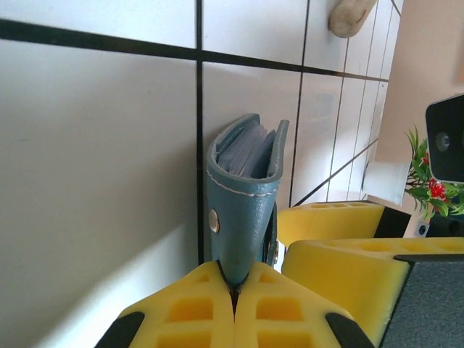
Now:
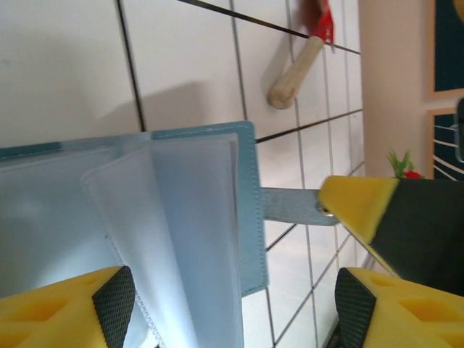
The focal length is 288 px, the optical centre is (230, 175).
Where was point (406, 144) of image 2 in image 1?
[424, 127]
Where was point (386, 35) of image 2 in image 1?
[433, 0]
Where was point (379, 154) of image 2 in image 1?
[393, 133]
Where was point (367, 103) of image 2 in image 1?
[394, 74]
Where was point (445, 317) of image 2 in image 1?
on the gripper
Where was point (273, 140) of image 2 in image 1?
[323, 76]
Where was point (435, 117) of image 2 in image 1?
hidden
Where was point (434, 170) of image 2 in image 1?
hidden
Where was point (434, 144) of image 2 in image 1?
hidden
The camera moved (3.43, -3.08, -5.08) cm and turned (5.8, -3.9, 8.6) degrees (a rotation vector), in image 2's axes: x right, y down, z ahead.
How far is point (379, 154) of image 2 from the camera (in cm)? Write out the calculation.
In image 1: (393, 133)
Lens distortion: small
Without the rotation = (393, 133) rotated by (-5.8, 3.9, -8.6) degrees = (411, 135)
Shift in x = 411 − 379 = 32 px
Pixels from centre = 411 − 230 = 181 px
Depth = (focal length × move right − pixels from centre × move ahead) ÷ shift = (288 × 3.43 − 181 × (-5.08)) ÷ 32 = (987.84 − (-919.48)) ÷ 32 = 1907.32 ÷ 32 = 59.6 cm
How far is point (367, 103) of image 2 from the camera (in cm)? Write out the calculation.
In image 1: (394, 74)
Lens distortion: small
Without the rotation = (394, 74) rotated by (-5.8, 3.9, -8.6) degrees = (399, 78)
Shift in x = 399 − 367 = 32 px
Pixels from centre = 399 − 230 = 169 px
Depth = (focal length × move right − pixels from centre × move ahead) ÷ shift = (288 × 3.43 − 169 × (-5.08)) ÷ 32 = (987.84 − (-858.52)) ÷ 32 = 1846.36 ÷ 32 = 57.7 cm
